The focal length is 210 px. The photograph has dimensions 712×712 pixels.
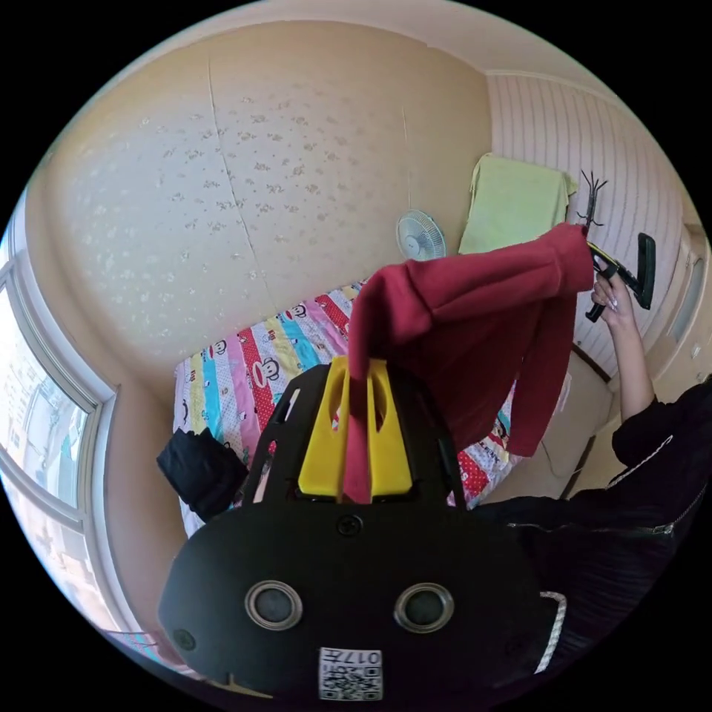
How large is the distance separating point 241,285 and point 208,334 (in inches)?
17.12

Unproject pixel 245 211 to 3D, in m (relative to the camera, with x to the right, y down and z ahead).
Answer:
(-0.655, -0.870, 0.906)

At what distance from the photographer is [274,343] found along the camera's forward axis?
4.126 feet

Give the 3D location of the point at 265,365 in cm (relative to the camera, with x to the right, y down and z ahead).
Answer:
(-54.4, 1.0, 115.0)

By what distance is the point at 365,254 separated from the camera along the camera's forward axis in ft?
4.924

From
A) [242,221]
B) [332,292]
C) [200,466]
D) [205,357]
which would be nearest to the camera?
[200,466]

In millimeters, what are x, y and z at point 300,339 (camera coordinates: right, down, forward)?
(-367, -150, 1261)

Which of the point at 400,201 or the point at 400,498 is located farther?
the point at 400,201

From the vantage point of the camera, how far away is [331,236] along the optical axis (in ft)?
4.225

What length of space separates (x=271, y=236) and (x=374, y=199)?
2.556 ft

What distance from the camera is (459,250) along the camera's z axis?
1.878 metres

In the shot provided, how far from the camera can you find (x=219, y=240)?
0.931 meters

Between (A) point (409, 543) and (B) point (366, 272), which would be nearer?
(A) point (409, 543)

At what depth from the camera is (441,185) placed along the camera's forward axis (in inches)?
52.97

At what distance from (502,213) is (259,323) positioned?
231.3 centimetres

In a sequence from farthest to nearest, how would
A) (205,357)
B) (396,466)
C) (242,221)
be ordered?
(205,357) → (242,221) → (396,466)

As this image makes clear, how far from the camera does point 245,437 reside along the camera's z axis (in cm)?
87.2

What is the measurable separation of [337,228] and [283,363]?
975 millimetres

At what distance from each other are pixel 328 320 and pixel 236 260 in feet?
2.341

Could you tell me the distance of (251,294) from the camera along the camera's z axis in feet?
4.122

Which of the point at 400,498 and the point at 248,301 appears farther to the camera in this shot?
the point at 248,301

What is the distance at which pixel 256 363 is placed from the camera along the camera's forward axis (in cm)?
116.5

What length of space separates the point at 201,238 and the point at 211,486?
126.4cm
